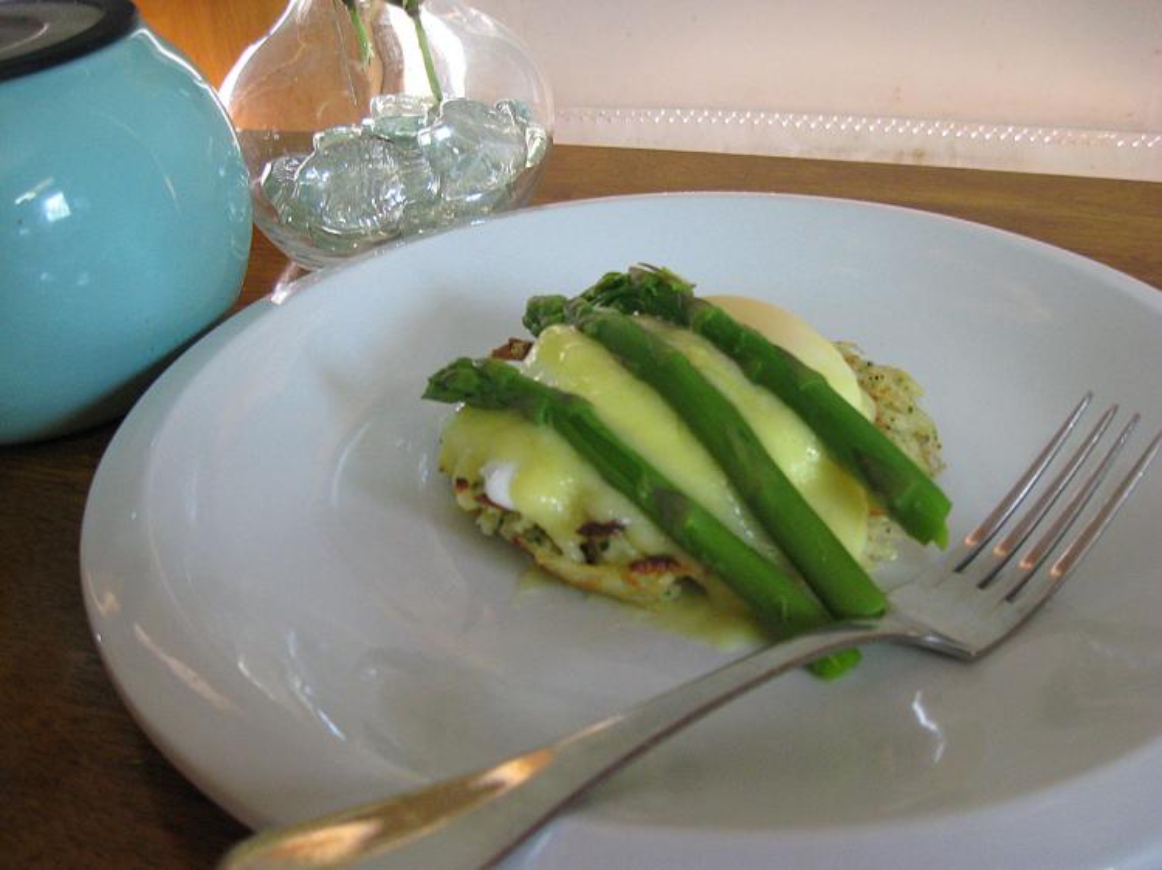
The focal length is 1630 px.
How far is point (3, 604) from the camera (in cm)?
35.0
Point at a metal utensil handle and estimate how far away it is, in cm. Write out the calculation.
Pixel: (529, 776)
Edges: (226, 869), (900, 623)
Size in the image = √((900 - 226)² + (869 - 623)²) = 717 px
Real size ≈ 11.0 cm
Distance from the camera = focal length · real size / size in the image = 1630 · 11.0 / 717 = 25.0 cm
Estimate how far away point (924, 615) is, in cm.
32.5
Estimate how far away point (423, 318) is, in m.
0.435
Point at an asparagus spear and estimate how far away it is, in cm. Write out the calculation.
Pixel: (640, 491)
Edges: (460, 358), (857, 655)
Size in the image = √((857 - 460)² + (655 - 358)²) = 496 px
Real size ≈ 10.4 cm
Distance from the camera = focal length · real size / size in the image = 1630 · 10.4 / 496 = 34.2 cm
